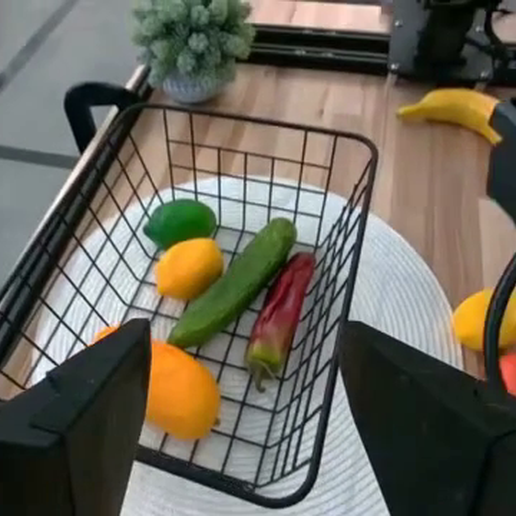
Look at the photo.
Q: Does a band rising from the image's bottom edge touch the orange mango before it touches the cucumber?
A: yes
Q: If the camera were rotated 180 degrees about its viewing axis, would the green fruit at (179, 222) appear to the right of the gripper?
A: yes
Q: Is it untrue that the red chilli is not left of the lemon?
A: no
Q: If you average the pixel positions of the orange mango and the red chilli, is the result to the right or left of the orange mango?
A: right
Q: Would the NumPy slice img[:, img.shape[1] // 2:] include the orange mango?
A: no
